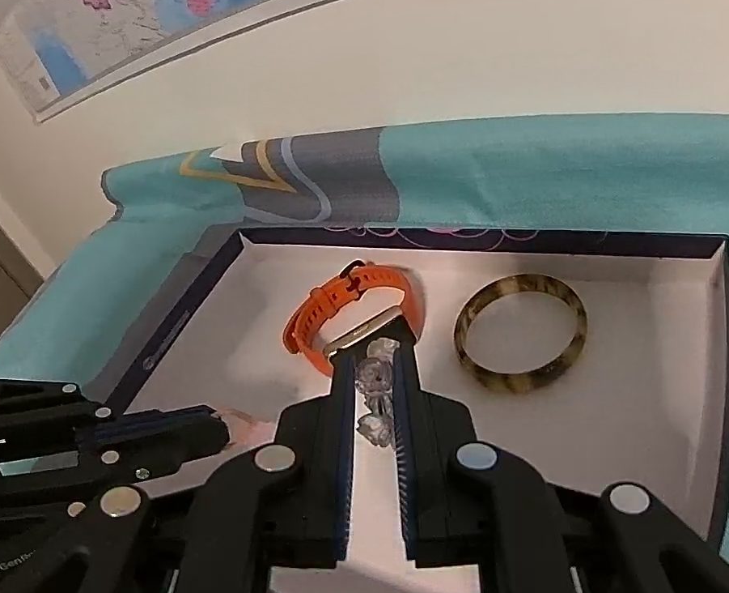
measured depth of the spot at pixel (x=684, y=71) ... 197 millimetres
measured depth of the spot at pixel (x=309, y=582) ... 181 millimetres
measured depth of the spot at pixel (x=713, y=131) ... 201 millimetres
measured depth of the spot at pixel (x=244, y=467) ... 76 millimetres
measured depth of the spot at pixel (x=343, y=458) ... 83 millimetres
